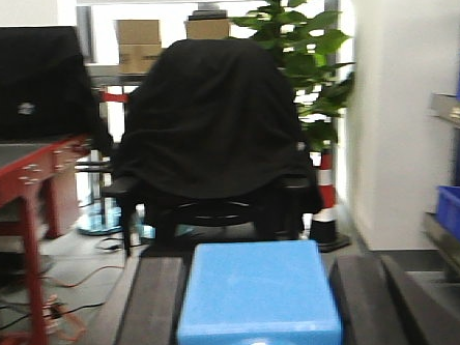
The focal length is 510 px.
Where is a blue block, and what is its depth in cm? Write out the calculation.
Position in the image: (260, 332)
Edge pixels: (178, 330), (341, 330)
Apparent size = 341 - 178 = 163 px
Physical size ≈ 2.7 cm
Depth = focal length * physical size / apparent size = 510 * 2.7 / 163 = 8.4 cm
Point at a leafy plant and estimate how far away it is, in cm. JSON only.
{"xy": [304, 42], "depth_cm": 259.1}
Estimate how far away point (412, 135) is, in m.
2.22
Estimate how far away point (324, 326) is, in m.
0.09
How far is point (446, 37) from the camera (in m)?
2.12
